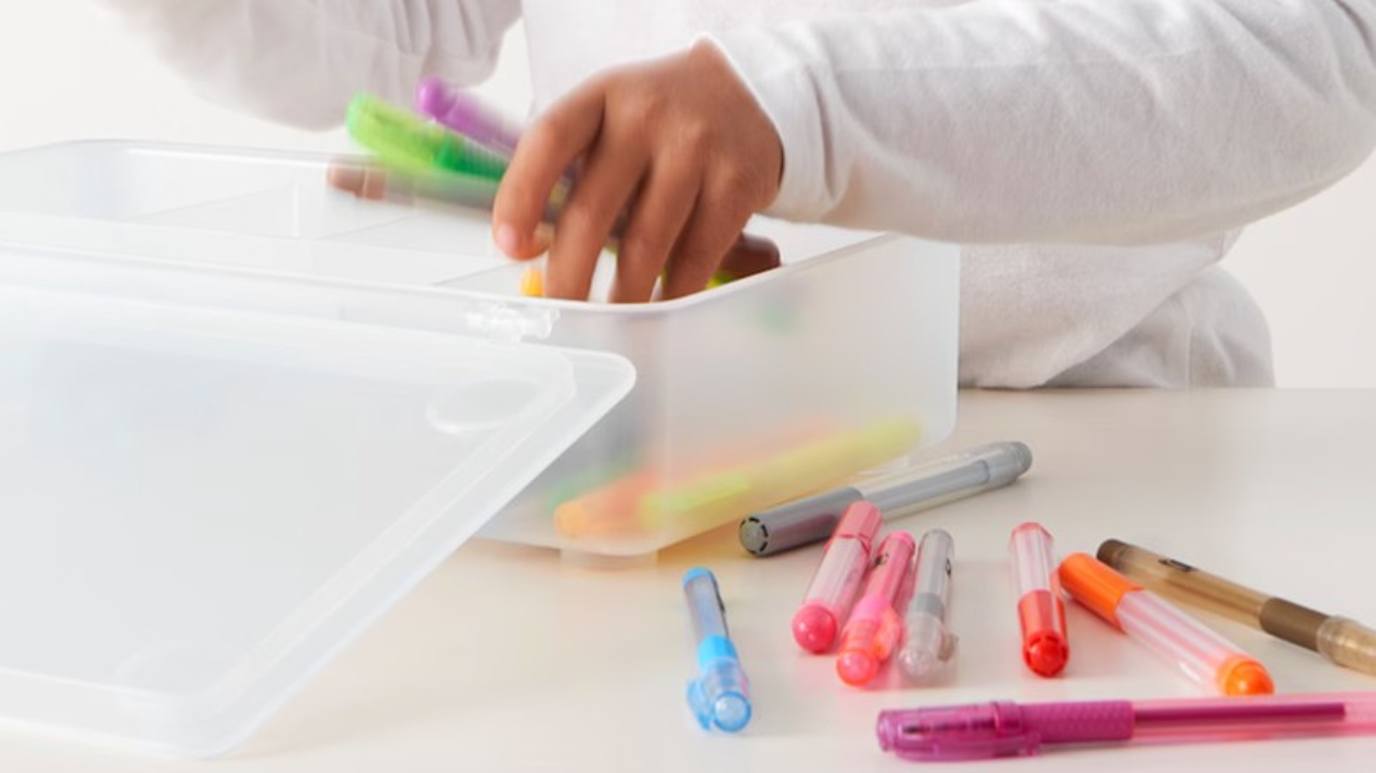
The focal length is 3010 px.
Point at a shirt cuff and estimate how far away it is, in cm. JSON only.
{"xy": [785, 115], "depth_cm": 98.2}
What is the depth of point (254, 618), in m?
0.821
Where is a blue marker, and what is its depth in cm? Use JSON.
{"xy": [715, 659], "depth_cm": 85.2}
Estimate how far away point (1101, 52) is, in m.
1.057
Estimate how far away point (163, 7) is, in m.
1.311
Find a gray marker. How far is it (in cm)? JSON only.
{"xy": [886, 495], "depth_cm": 101.6}
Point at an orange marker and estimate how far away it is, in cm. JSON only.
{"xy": [1163, 629], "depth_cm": 88.7}
